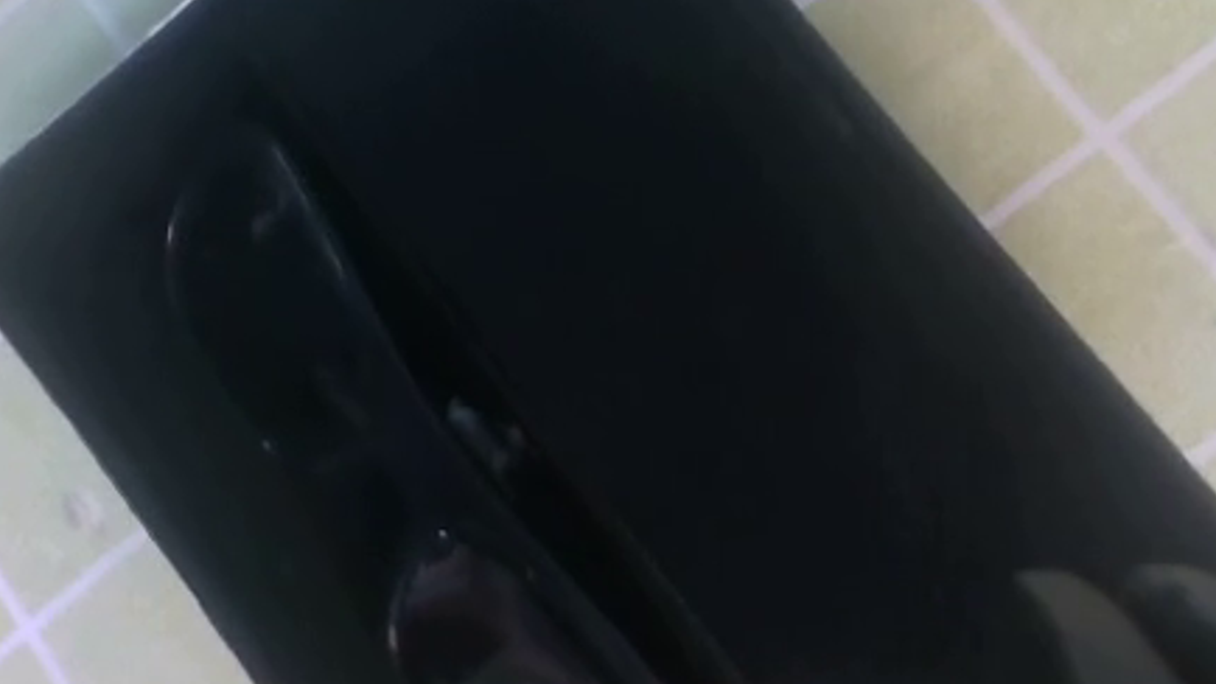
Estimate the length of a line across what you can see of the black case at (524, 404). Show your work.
Physical span ≈ 12.8 cm
Opposite edges: (236, 650), (875, 107)
Span in the image = sqrt((875 - 236)^2 + (650 - 107)^2) = 839 px
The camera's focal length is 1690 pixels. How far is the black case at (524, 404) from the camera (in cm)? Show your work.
Depth = focal length * physical span / span in the image = 1690 * 12.8 / 839 = 25.8 cm
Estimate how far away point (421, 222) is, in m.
0.265
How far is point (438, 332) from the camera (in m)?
0.266
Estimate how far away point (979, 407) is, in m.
0.225
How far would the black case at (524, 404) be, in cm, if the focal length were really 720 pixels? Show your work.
Depth = focal length * physical span / span in the image = 720 * 12.8 / 839 = 11.0 cm
